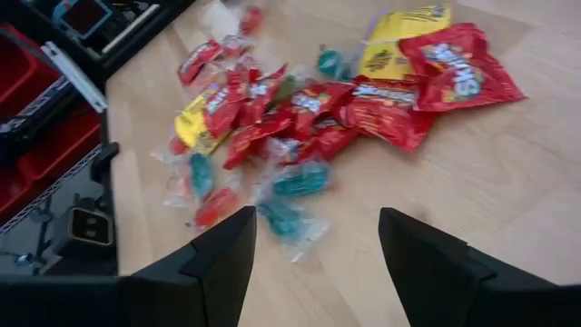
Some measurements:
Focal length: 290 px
Measured from the camera, the teal sweet located at column 201, row 164 is 30.6 cm away.
The gripper's remaining advance to be level with the red packet located at column 470, row 82 is 12.2 cm.
In image space, the end effector points at the red packet located at column 470, row 82 after moving up.
The forward offset of the yellow packet located at column 384, row 64 from the gripper's fingertips along the gripper's axis is 19.2 cm.
Laterally, the teal sweet located at column 201, row 164 lies away from the gripper tips by 10.5 cm left.
